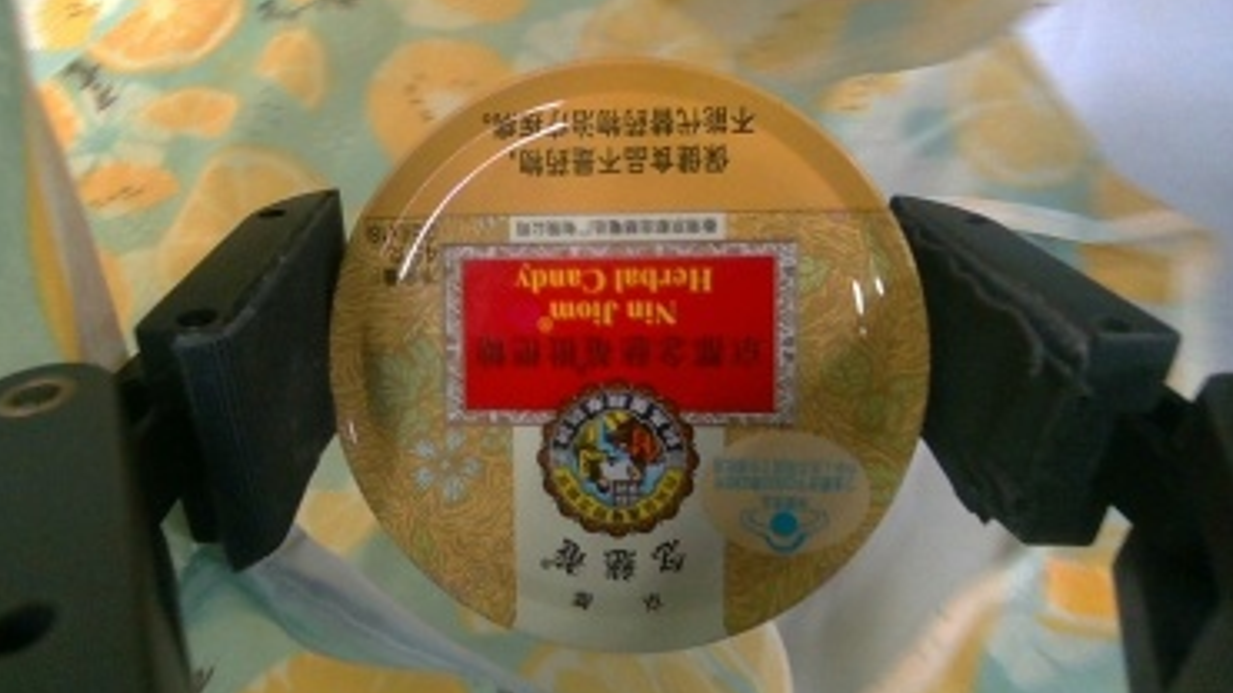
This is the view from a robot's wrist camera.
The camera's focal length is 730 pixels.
Prompt: Is the breadth of the round yellow candy tin at 631,341 smaller than 0.035 m?
Response: No.

Prompt: What's the distance to the round yellow candy tin at 631,341 from the camera position in meters? Number only.
Response: 0.078

